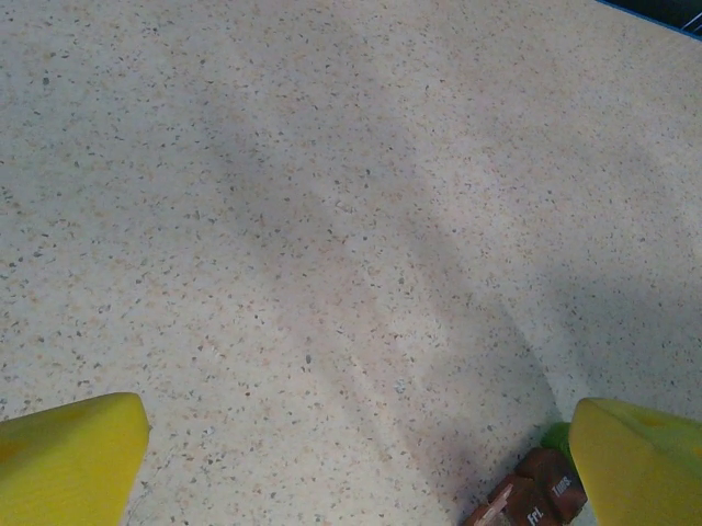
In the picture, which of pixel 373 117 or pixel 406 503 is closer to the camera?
pixel 406 503

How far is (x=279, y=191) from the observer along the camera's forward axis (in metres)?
0.290

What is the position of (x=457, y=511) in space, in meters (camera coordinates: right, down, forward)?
(0.068, 0.159, 0.271)

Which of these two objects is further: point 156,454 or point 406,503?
point 406,503

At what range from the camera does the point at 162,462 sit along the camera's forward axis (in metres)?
0.226

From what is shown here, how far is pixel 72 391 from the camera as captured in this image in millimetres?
222

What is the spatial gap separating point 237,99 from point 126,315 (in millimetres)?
162

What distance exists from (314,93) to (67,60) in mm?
160

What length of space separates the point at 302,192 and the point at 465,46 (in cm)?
22.3

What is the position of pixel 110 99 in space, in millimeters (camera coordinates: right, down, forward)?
(-153, -104, 269)

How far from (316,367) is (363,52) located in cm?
25.2

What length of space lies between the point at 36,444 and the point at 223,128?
25.2cm

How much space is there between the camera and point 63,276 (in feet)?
0.768

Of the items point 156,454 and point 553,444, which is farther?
point 553,444

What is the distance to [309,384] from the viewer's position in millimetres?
262

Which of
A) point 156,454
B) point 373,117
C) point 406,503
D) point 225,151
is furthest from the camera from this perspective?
point 373,117

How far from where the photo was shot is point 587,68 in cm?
43.7

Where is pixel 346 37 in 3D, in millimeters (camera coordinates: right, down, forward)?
(-4, -182, 344)

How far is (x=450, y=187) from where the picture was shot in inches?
13.28

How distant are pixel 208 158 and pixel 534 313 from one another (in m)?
0.265

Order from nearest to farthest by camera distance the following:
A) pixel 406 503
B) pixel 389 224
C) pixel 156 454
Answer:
pixel 156 454
pixel 406 503
pixel 389 224

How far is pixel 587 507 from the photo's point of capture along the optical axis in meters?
0.301

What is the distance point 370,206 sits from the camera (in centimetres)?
30.9
